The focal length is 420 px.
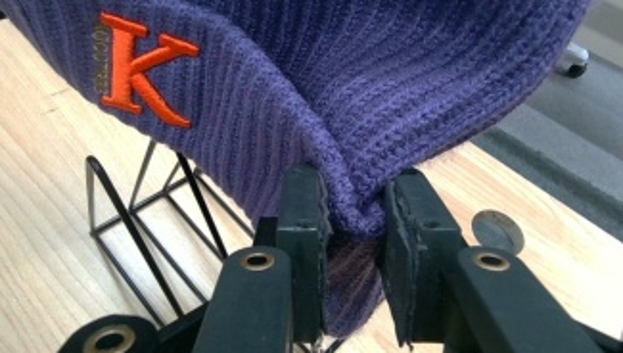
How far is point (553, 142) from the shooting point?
1353mm

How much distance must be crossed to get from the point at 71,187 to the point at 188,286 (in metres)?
0.139

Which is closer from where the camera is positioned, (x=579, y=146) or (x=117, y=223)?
(x=117, y=223)

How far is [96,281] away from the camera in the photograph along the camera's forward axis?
30.7 cm

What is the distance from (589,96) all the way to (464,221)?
4.928 feet

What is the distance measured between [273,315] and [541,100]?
168.0 cm

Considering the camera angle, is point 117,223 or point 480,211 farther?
point 480,211

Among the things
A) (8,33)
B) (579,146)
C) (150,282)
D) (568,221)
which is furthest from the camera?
(579,146)

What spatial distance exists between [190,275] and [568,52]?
5.630 ft

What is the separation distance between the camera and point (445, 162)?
1.397ft

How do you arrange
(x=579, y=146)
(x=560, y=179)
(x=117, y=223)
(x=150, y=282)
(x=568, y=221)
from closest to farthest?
(x=150, y=282) < (x=117, y=223) < (x=568, y=221) < (x=560, y=179) < (x=579, y=146)

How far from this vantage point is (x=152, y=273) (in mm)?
315

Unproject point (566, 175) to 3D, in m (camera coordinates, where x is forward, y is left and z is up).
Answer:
(1.269, -0.785, 0.003)

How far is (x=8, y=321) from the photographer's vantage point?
28.3 cm

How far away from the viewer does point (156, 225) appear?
0.340m

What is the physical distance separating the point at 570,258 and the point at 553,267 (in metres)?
0.024

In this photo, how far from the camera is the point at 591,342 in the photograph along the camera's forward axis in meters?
0.050

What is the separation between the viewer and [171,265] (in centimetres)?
31.9

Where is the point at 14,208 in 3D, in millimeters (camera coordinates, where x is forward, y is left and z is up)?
(334, 238, -25)

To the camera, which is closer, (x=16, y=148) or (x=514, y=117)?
(x=16, y=148)

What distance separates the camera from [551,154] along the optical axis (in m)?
1.320

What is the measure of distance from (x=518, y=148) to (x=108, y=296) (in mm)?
1313

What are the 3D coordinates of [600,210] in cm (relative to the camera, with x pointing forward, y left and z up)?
(120.4, -84.7, -9.8)
